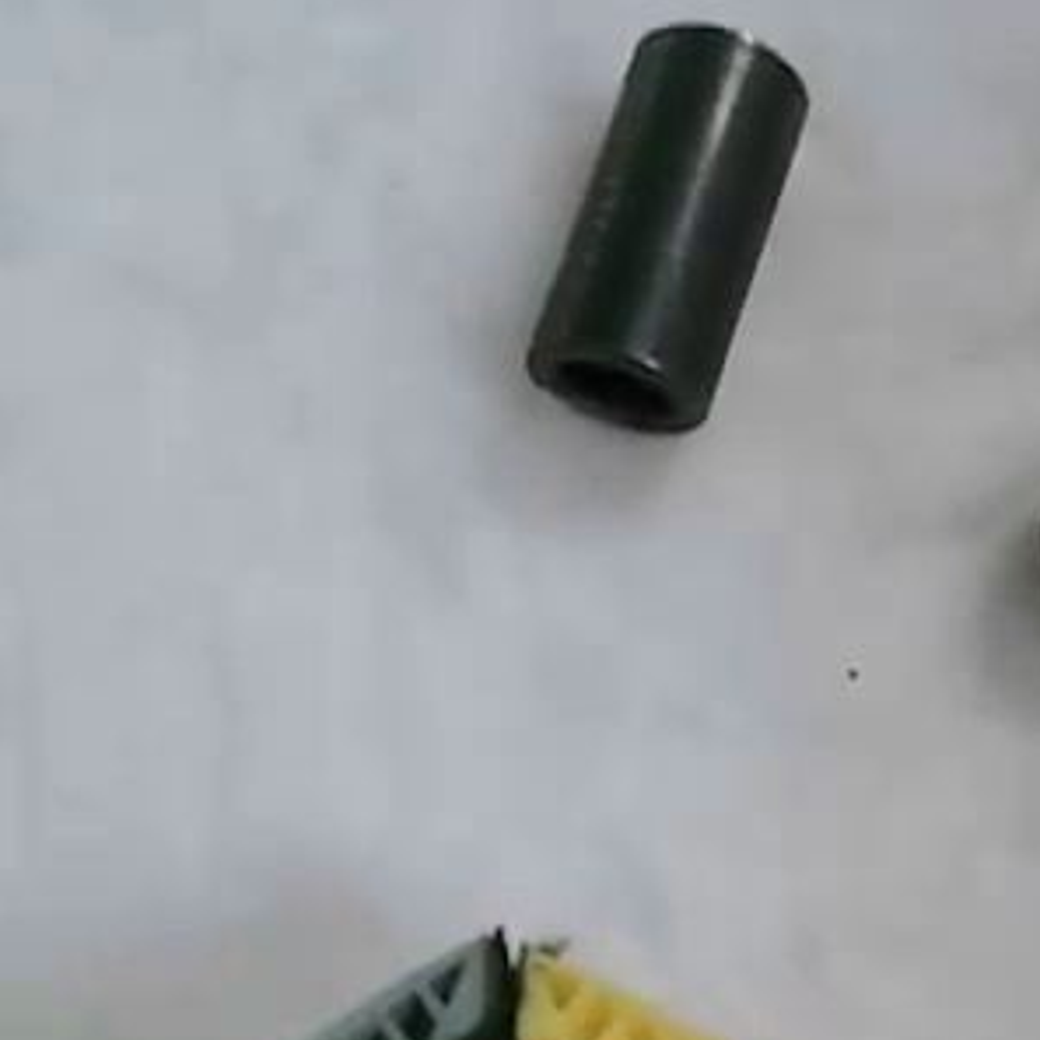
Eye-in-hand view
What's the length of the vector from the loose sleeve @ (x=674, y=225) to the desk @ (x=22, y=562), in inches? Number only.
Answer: 2.7
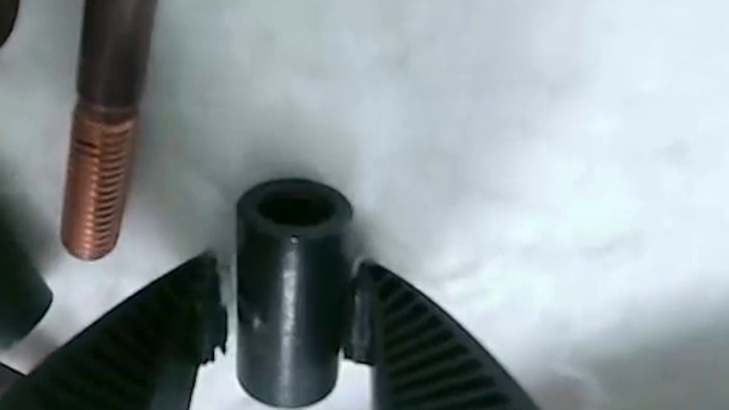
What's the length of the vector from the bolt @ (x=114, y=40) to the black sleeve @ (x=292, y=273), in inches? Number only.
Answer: 1.7
